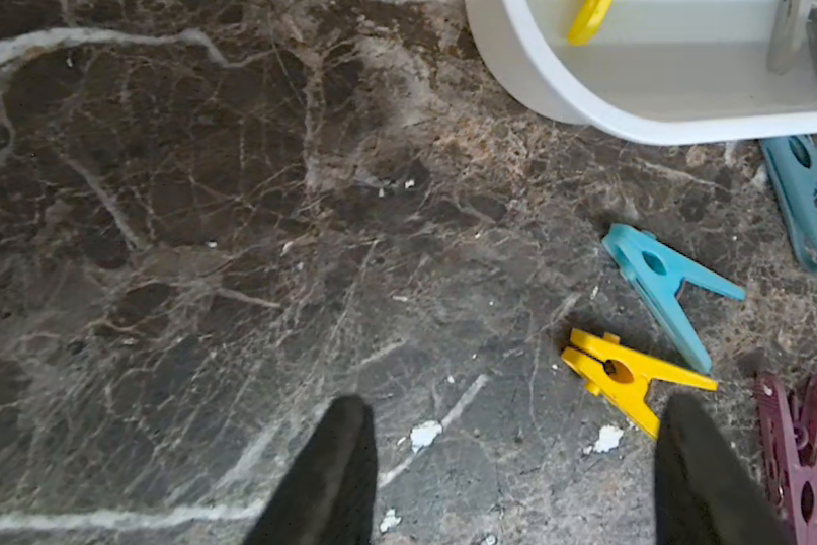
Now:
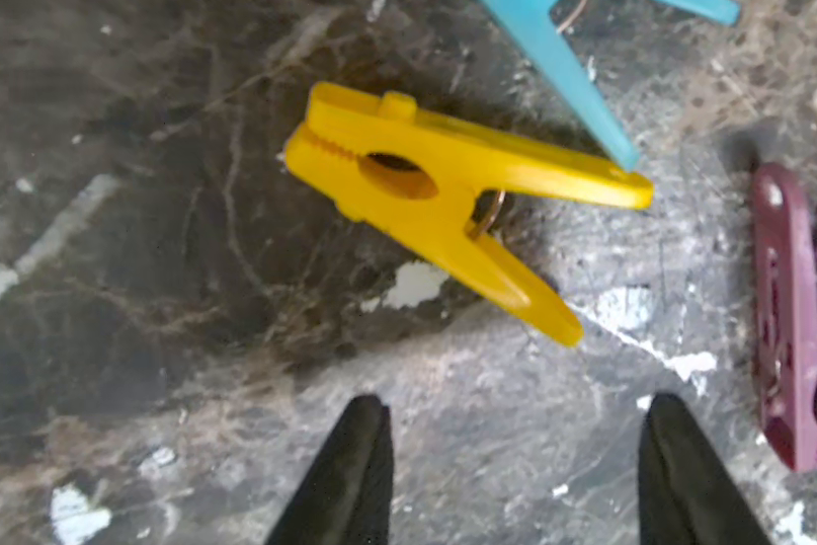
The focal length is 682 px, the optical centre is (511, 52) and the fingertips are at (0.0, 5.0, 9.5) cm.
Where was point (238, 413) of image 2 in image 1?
[526, 514]
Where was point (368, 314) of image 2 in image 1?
[587, 455]
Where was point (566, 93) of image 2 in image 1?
[682, 332]
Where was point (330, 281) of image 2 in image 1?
[571, 435]
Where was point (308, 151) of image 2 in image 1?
[583, 358]
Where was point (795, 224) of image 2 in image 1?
[780, 403]
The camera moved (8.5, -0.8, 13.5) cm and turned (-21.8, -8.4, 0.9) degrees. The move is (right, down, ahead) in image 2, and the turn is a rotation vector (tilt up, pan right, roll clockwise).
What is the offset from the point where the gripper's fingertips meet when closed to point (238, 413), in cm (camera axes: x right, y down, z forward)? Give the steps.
Same point in image 1: (526, 514)
Lens distortion: small
With the camera's turn undone = (526, 514) rotated by (21.8, 8.4, -0.9) degrees = (622, 203)
Shift in x = 622 - 238 = 384 px
Pixels from centre = 622 - 511 = 111 px
Depth = (focal length * move right - pixels from centre * move ahead) / shift = (682 * 8.5 - 111 * 13.5) / 384 = (5797 - 1498.5) / 384 = 4298.5 / 384 = 11.2 cm
Right of the camera ~ -4.5 cm
Down from the camera ~ 5.6 cm
From the fingertips = (right, down, depth) - fingertips = (-4.5, 5.6, 11.2) - (0.0, 5.0, 9.5) = (-4.5, 0.6, 1.7) cm
If I closed now, would that point be between the fingertips? maybe
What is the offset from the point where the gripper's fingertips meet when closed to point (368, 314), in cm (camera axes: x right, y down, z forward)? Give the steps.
Same point in image 1: (587, 455)
Lens distortion: small
With the camera's turn undone = (587, 455) rotated by (21.8, 8.4, -0.9) degrees = (679, 161)
Shift in x = 679 - 368 = 311 px
Pixels from centre = 679 - 511 = 168 px
Depth = (focal length * move right - pixels from centre * move ahead) / shift = (682 * 8.5 - 168 * 13.5) / 311 = (5797 - 2268) / 311 = 3529 / 311 = 11.3 cm
Right of the camera ~ -2.4 cm
Down from the camera ~ 4.1 cm
From the fingertips = (right, down, depth) - fingertips = (-2.4, 4.1, 11.3) - (0.0, 5.0, 9.5) = (-2.4, -0.9, 1.8) cm
If I closed now, would that point be between the fingertips? no
